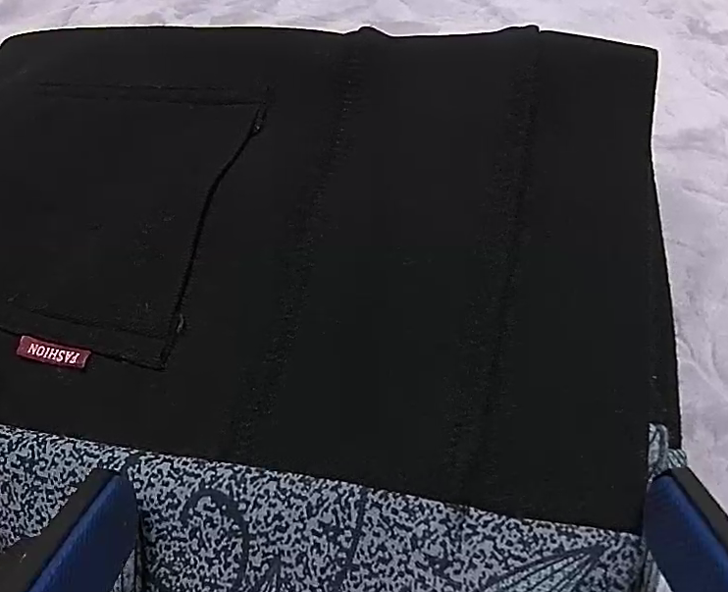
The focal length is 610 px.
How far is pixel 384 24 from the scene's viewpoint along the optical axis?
0.29 m

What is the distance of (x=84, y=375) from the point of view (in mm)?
137

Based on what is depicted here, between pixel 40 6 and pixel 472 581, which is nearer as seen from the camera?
pixel 472 581

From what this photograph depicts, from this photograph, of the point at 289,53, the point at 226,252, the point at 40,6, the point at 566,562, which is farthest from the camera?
the point at 40,6

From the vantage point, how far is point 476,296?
0.472ft

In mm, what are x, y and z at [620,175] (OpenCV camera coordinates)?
(72, -34, 156)

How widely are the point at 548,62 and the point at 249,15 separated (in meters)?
0.19

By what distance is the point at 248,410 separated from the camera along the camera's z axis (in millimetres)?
133

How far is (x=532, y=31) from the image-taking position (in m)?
0.18

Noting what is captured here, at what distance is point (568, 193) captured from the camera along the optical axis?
0.15 m

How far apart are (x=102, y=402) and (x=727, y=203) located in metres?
0.24

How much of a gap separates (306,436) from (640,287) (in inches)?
3.55

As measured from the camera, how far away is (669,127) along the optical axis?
24.9 centimetres

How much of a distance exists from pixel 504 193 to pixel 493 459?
0.07 metres

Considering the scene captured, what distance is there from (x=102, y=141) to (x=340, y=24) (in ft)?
0.53

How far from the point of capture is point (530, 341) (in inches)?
5.40

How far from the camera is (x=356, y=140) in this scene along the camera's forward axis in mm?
171

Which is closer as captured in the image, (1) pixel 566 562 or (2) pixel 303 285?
(1) pixel 566 562

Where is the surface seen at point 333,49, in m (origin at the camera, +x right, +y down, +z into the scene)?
(-0.011, -0.083, 0.190)

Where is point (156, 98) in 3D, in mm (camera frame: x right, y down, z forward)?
(-70, -66, 186)

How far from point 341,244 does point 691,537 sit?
10.7 centimetres

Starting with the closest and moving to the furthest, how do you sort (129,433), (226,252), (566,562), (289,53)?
(566,562) → (129,433) → (226,252) → (289,53)

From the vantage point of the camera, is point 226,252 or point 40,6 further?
point 40,6
